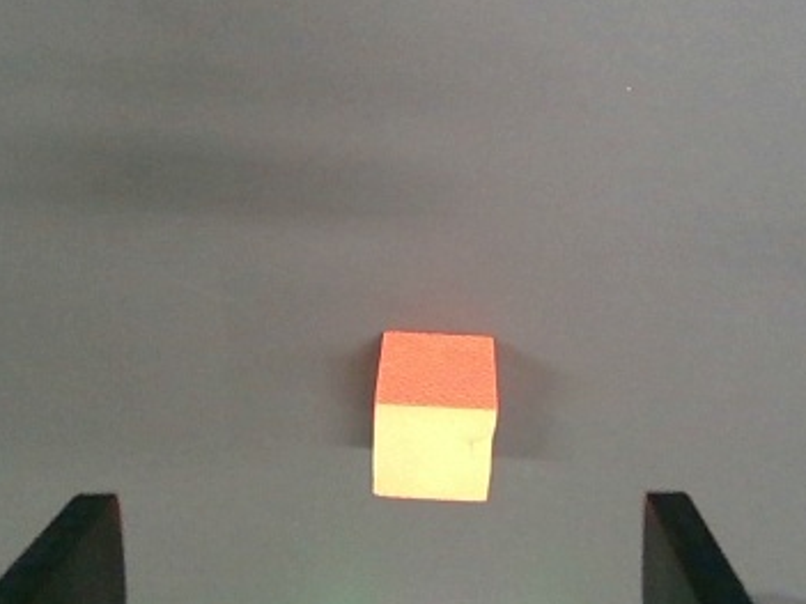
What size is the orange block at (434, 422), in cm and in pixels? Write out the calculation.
Real size ≈ 8.5 cm
Opposite edges: (431, 499), (439, 334)
Size in the image = √((439 - 431)² + (499 - 334)²) = 165 px
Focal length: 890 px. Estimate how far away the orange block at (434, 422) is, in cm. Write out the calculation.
Depth = focal length · real size / size in the image = 890 · 8.5 / 165 = 45.8 cm
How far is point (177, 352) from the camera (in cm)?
49.5
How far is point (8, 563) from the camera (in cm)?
57.9
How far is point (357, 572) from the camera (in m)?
0.574
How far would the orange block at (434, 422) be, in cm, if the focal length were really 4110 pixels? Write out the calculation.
Depth = focal length · real size / size in the image = 4110 · 8.5 / 165 = 211.7 cm
